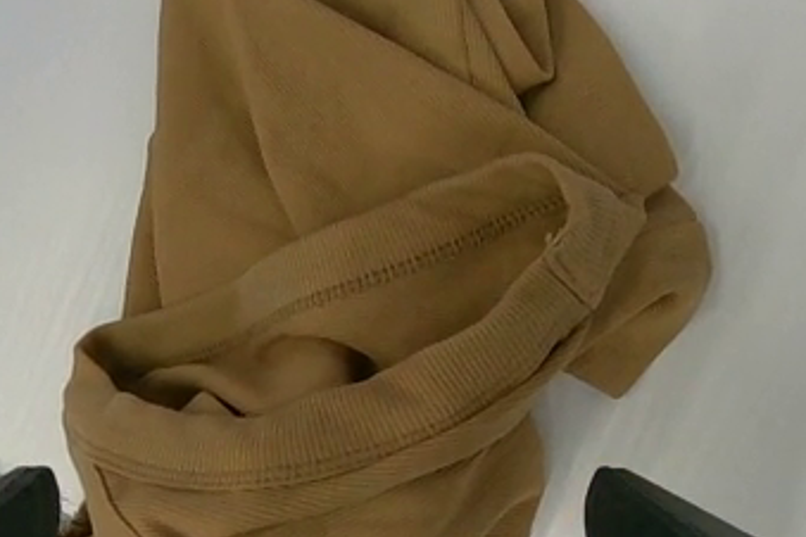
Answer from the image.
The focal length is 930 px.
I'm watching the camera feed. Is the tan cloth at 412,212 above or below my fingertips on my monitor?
Above.
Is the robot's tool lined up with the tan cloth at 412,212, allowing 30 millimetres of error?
No.
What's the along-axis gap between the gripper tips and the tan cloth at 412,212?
129 millimetres.
